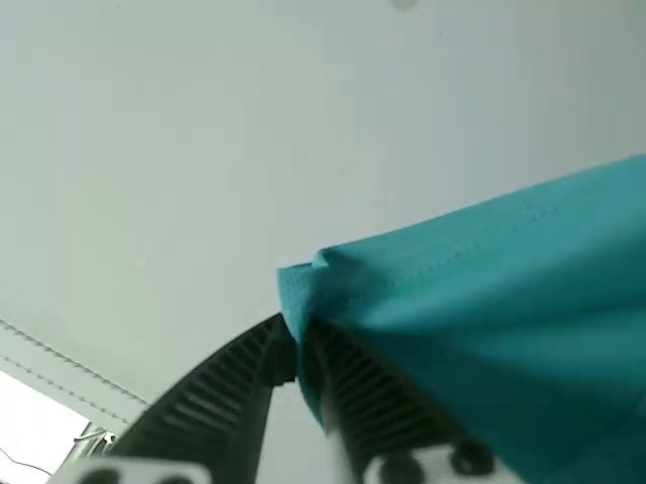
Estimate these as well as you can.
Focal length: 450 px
[INFO] distance from camera to pixel (242,352): 110 mm.
[INFO] depth reading for the pale wall at (203,151): 442 mm.
[INFO] Euclidean distance the pale wall at (203,151) to pixel (472,123): 256 mm.
[INFO] pixel (18,54) distance from viewpoint: 416 mm.
[INFO] pixel (141,170) observed depth: 452 mm.
[INFO] viewer distance to pixel (34,57): 416 mm.
[INFO] sensor-to-pixel (494,139) distance: 428 mm.
